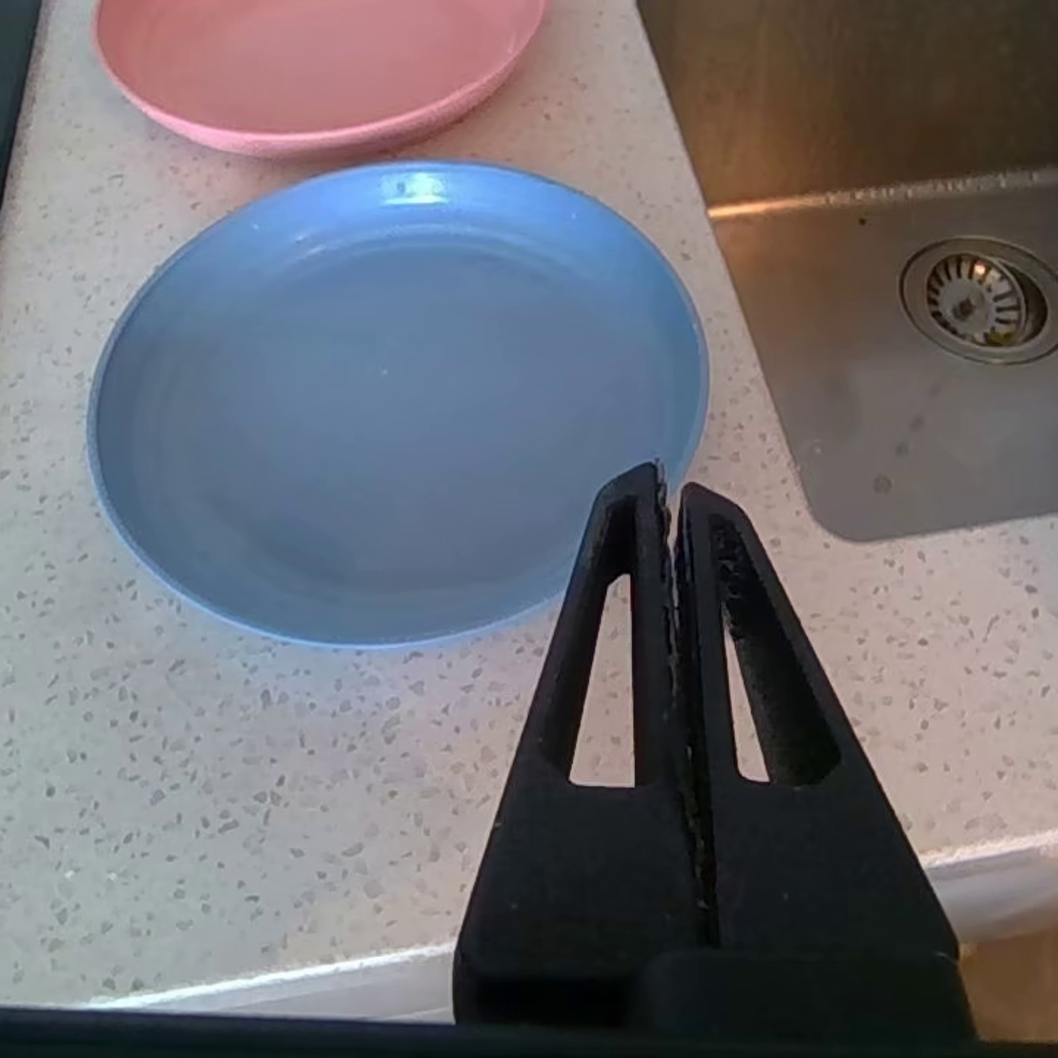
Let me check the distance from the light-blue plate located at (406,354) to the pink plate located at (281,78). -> 17.2 cm.
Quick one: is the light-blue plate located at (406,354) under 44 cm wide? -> Yes.
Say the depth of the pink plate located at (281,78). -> 41.5 cm.
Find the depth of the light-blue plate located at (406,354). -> 33.6 cm.
